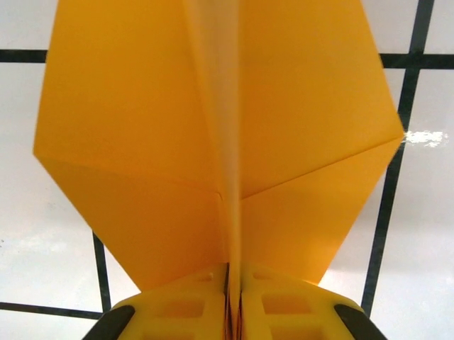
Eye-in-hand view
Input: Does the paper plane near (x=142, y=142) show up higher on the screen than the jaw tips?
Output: yes
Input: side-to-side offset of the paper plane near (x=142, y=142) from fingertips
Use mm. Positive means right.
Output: -29
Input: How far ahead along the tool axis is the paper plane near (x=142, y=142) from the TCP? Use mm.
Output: 17
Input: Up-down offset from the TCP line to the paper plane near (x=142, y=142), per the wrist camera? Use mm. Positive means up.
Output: 41
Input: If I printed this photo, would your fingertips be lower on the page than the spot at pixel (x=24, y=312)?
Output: no
